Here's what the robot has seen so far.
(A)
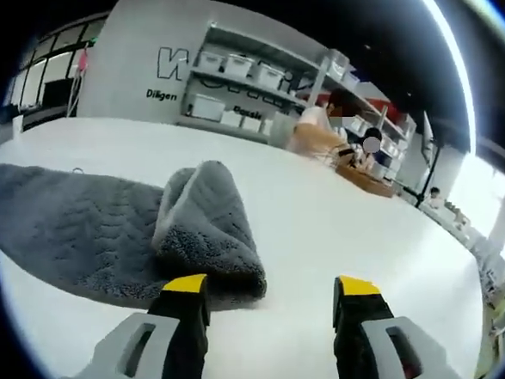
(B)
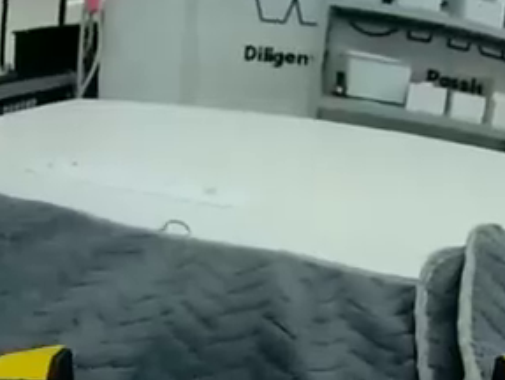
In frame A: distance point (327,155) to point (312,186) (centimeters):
72.0
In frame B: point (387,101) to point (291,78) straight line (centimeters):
76.6
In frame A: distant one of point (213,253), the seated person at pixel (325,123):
seated person at pixel (325,123)
